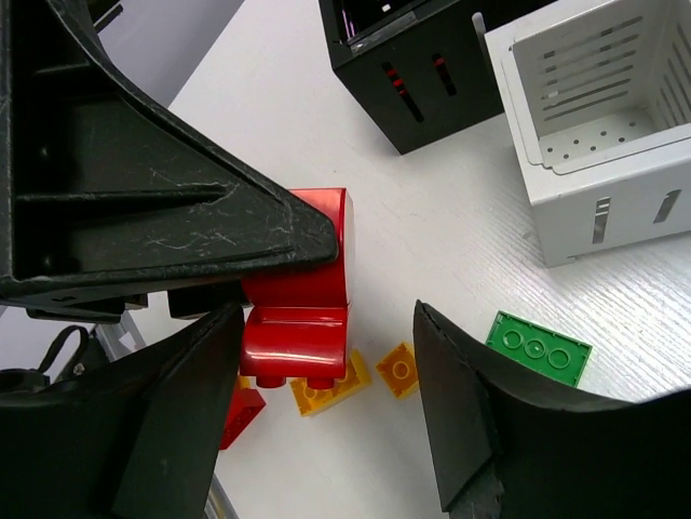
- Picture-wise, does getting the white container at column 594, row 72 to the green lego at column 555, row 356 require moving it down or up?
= down
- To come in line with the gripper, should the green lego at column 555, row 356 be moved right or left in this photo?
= left
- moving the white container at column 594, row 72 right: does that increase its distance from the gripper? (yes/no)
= yes
